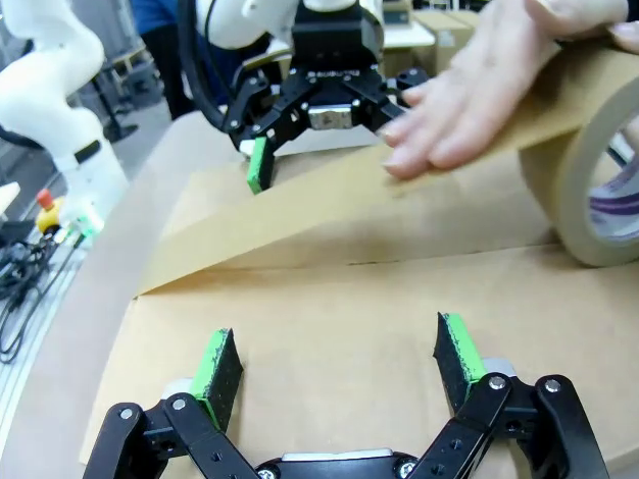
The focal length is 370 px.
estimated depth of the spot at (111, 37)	345.6 centimeters
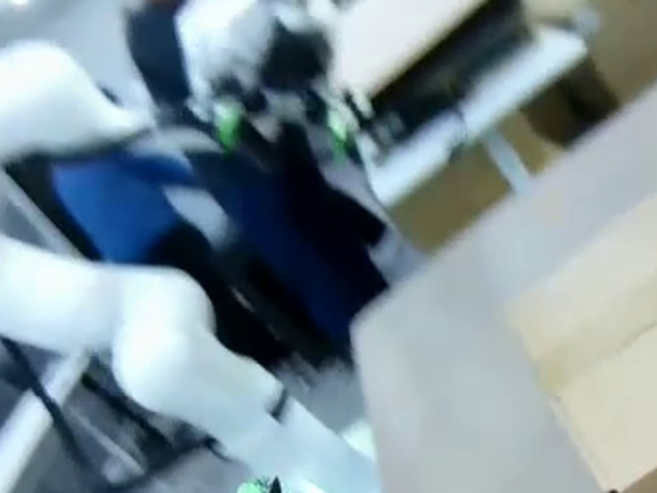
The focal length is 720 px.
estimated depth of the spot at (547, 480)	55.0 centimeters
